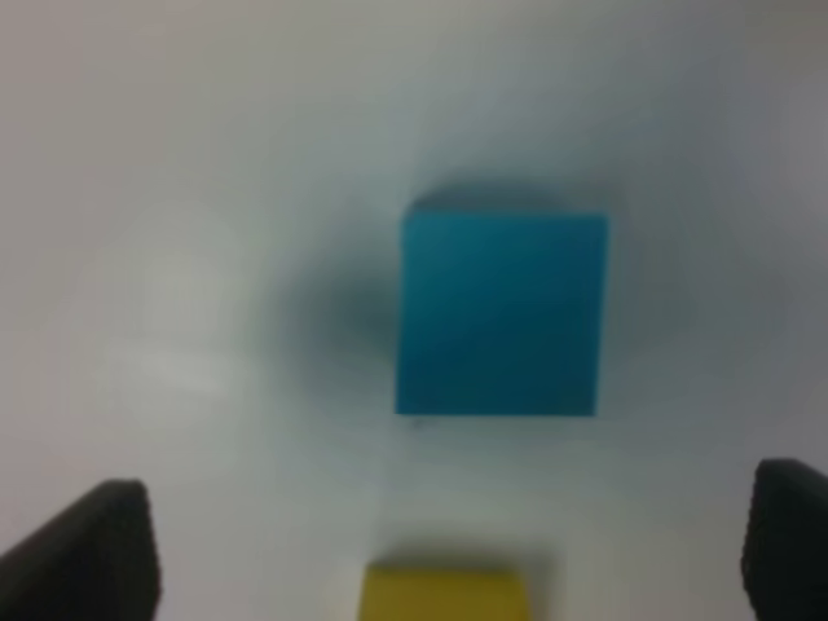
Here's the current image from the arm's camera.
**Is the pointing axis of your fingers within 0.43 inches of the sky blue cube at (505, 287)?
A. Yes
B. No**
B.

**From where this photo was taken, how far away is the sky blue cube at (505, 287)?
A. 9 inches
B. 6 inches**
B.

